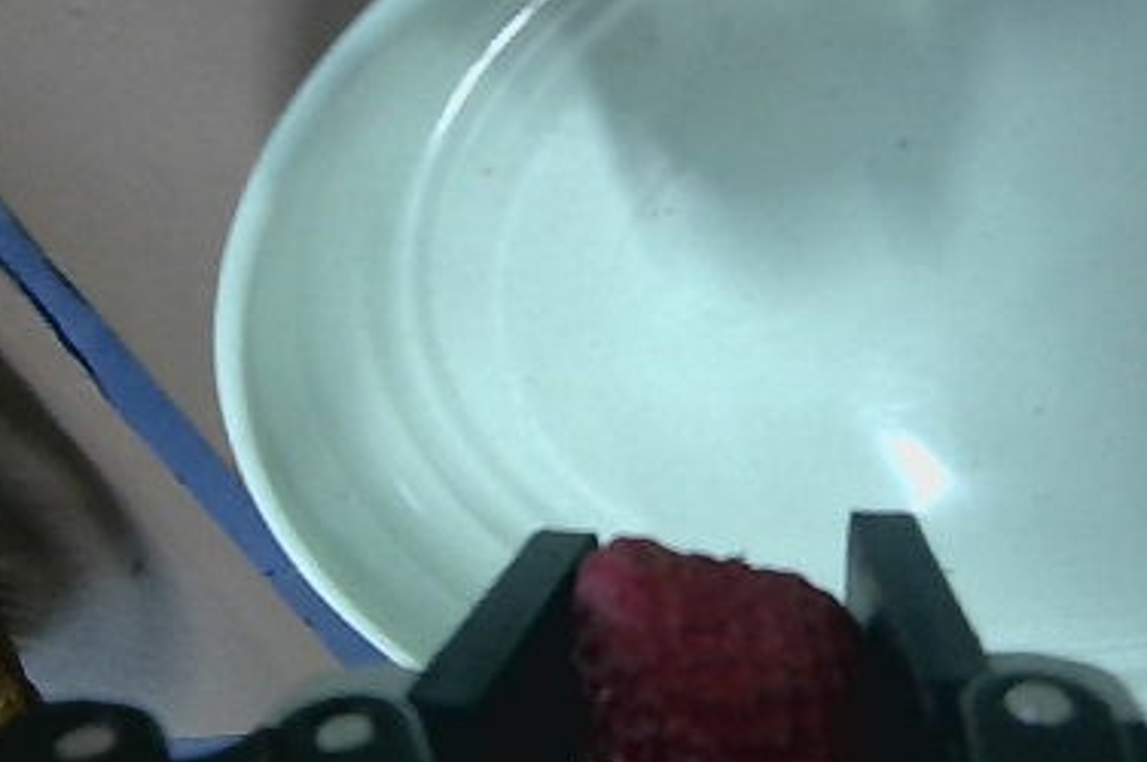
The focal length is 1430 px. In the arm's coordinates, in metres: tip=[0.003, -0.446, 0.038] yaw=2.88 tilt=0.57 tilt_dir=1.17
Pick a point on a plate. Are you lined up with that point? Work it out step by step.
Plate: pixel (761, 187)
Where the gripper would land: (728, 345)
Error right in the picture ~ 0.003 m
Error up in the picture ~ 0.028 m
Picture right, in the arm's axes = (cos(yaw), sin(yaw)) = (cos(2.88), sin(2.88)) = (-0.966, 0.259)
Picture up, in the arm's axes = (-sin(yaw), cos(yaw)) = (-0.259, -0.966)
Move = error right * picture right + error up * picture up = 0.003 * (-0.966, 0.259) + 0.028 * (-0.259, -0.966) = (-0.010, -0.026) m
Target = tip + move = (0.003, -0.446) + (-0.010, -0.026) = (-0.007, -0.472) m
Distance to move = sqrt((-0.010)**2 + (-0.026)**2) = 0.028 m
Lined up (within 0.02 m)? 0.028 >= 0.02, so no
